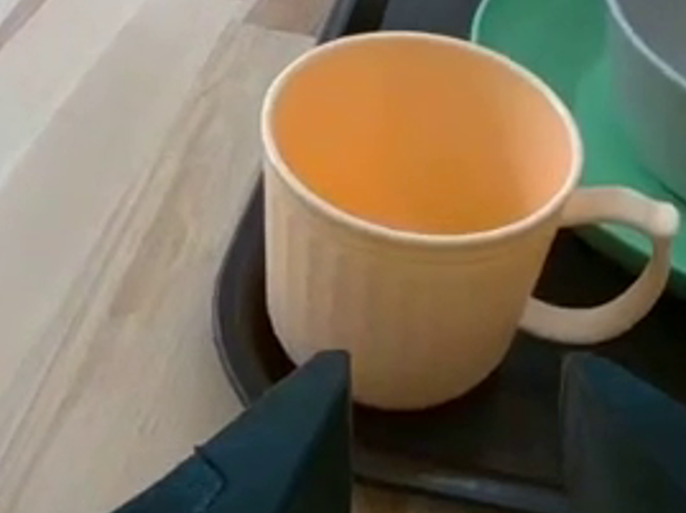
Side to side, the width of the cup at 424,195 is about 4 inches.
